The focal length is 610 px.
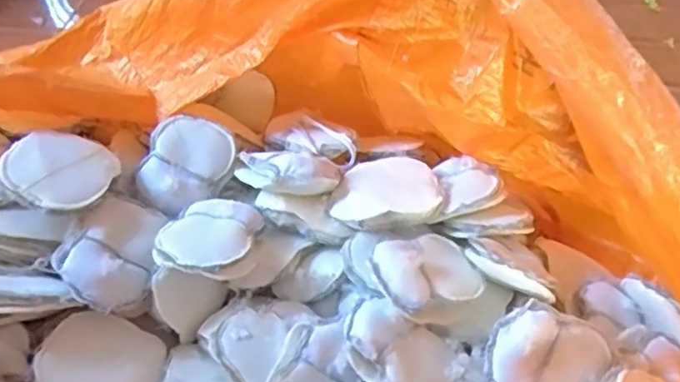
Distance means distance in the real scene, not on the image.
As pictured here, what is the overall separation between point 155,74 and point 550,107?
0.67m

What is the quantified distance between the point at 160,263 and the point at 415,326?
36.5cm

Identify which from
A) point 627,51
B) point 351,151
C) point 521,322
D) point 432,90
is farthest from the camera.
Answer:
point 351,151

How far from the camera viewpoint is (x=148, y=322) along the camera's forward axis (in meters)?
0.94

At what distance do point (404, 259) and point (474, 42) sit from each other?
1.148ft

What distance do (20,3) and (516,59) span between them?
6.674 ft

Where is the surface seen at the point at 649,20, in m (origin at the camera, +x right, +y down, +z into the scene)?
(0.879, -0.485, 1.739)

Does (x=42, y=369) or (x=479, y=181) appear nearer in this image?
(x=42, y=369)

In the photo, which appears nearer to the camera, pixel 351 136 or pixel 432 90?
pixel 432 90

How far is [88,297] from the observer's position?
2.668ft

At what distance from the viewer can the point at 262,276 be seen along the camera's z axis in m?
0.96

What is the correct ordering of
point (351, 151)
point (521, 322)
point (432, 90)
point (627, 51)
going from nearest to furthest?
point (627, 51) → point (521, 322) → point (432, 90) → point (351, 151)

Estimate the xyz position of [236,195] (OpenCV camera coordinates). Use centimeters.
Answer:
(-17.6, 0.7, 103.9)

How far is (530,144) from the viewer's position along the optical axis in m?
1.00

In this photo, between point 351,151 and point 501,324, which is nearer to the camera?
point 501,324

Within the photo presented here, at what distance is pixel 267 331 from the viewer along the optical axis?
0.88m

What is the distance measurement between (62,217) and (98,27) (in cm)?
42.3

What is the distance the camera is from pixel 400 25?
934 millimetres

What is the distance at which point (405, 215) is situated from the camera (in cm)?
94.4

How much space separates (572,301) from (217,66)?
717 millimetres

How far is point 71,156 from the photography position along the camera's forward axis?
35.06 inches

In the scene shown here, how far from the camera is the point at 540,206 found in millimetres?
1186

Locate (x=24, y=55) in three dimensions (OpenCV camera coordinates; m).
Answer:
(-0.549, -0.236, 1.061)
